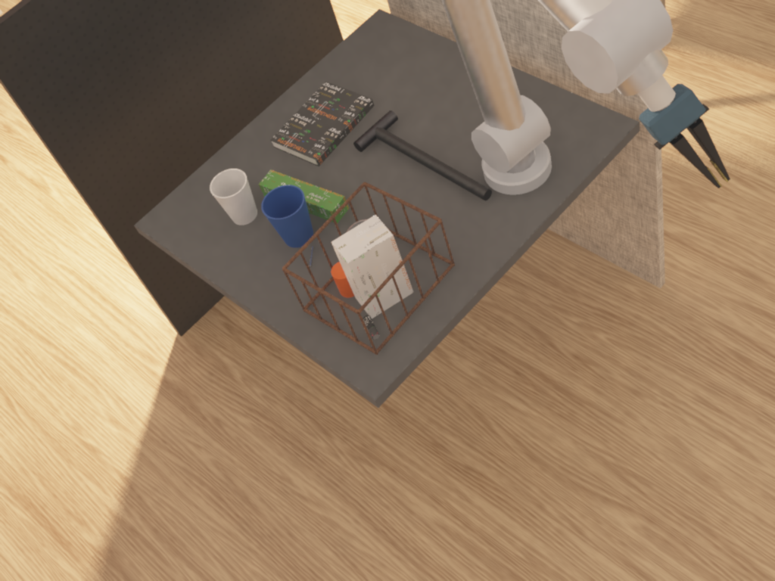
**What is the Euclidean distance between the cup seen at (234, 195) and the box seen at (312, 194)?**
16 centimetres.

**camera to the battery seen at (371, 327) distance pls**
190 centimetres.

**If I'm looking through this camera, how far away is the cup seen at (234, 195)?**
207 centimetres.

